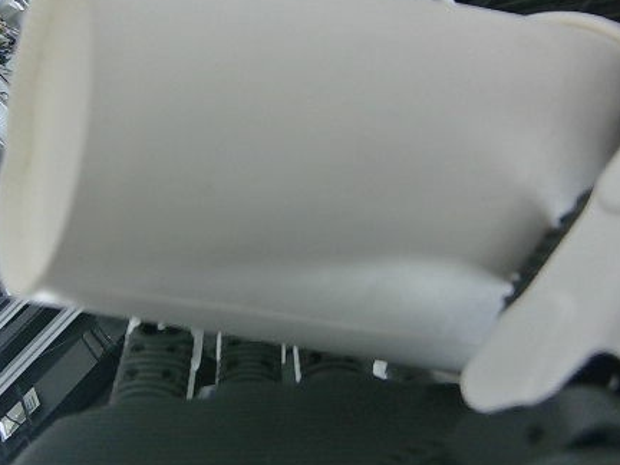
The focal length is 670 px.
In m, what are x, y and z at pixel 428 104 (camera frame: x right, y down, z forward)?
(0.020, -0.022, 0.113)

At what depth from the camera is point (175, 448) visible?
103 millimetres

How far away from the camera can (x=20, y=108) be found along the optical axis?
5.13 inches

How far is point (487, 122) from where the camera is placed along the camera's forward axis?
0.379 ft

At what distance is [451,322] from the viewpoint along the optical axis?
0.432 feet

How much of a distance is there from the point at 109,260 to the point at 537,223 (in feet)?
0.252

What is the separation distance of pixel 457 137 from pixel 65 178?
6.7 cm

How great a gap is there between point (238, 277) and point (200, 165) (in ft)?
0.076

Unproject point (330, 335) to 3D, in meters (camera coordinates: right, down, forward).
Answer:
(0.004, 0.020, 0.133)

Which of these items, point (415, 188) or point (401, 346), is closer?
point (415, 188)

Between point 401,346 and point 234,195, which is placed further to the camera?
point 401,346

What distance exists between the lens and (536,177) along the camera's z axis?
4.70 inches

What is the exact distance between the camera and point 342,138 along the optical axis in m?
0.110

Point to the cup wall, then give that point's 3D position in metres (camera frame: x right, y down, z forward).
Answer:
(289, 154), at (-0.003, -0.013, 0.109)

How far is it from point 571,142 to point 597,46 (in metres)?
0.021

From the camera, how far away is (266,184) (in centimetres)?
11.0

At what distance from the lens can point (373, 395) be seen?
0.117 metres
